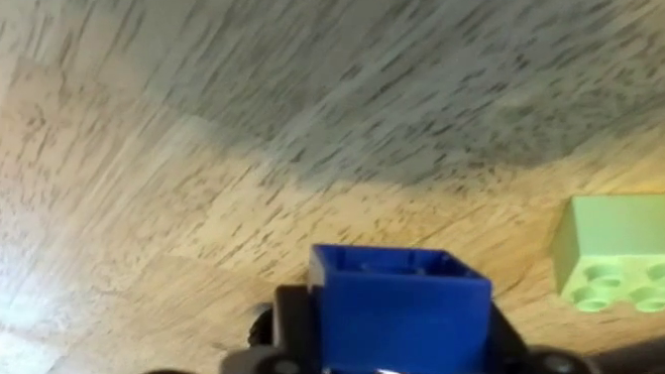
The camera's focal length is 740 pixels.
For this image, determine the depth of the blue block near (406, 307). Answer in centimeters. A rough figure will do. Don't use digits.
Answer:
fourteen centimetres
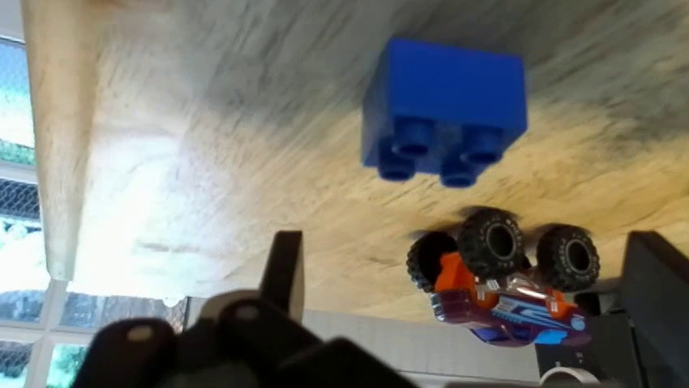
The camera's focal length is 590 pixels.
For this image, determine the depth of the spot at (479, 34). Answer in centimeters. A rough figure will do. Don't use digits.
Answer:
thirteen centimetres
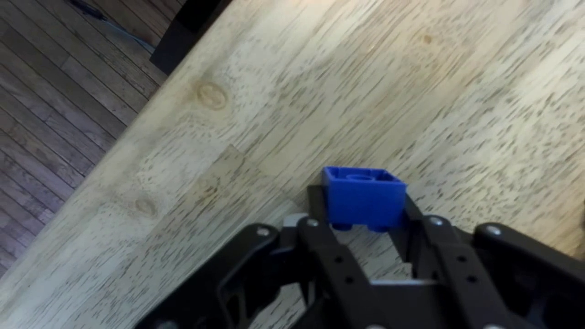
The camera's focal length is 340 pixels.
For this image, determine the depth of the small bright blue block near (365, 201). Answer in centimeters. A rough figure will do. Don't use digits.
Answer:
fourteen centimetres
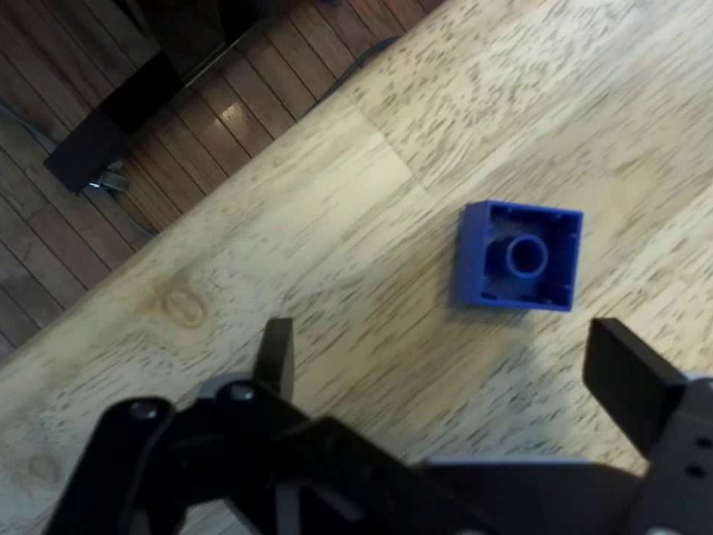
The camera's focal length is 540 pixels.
For this image, determine the depth of the table near (372, 231). Answer in centimeters. A rough figure will do. Don't use digits.
Answer:
eighteen centimetres
